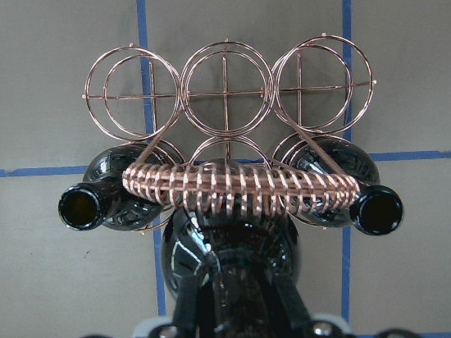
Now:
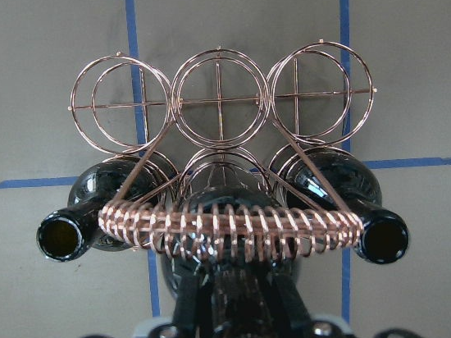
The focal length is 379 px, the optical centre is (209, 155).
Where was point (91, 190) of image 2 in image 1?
[104, 171]
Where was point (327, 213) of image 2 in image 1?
[327, 175]
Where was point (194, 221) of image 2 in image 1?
[209, 180]
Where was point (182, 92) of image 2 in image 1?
[190, 84]
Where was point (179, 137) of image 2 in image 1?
[186, 127]
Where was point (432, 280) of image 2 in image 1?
[430, 271]
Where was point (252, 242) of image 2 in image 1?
[259, 199]
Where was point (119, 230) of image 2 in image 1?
[142, 189]
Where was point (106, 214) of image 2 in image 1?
[129, 175]
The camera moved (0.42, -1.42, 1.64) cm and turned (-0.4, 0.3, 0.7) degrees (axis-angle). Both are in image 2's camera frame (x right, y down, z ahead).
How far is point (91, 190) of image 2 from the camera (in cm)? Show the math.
In image 1: (104, 171)
Lens distortion: small
With the camera's turn undone = (104, 171) rotated by (0.4, -0.3, -0.7) degrees = (102, 170)
Disparity in y = 170 - 190 = -20 px
Pixels from centre = 170 - 155 = 15 px
Depth = (focal length * move down - pixels from centre * move ahead) / disparity = (379 * (-1.42) - 15 * 1.64) / (-20) = (-538.18 - 24.6) / (-20) = -562.78 / (-20) = 28.1 cm
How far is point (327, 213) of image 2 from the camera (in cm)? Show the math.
In image 1: (327, 175)
Lens distortion: small
With the camera's turn undone = (327, 175) rotated by (0.4, -0.3, -0.7) degrees = (325, 171)
Disparity in y = 171 - 213 = -42 px
Pixels from centre = 171 - 155 = 16 px
Depth = (focal length * move down - pixels from centre * move ahead) / disparity = (379 * (-1.42) - 16 * 1.64) / (-42) = (-538.18 - 26.24) / (-42) = -564.42 / (-42) = 13.4 cm
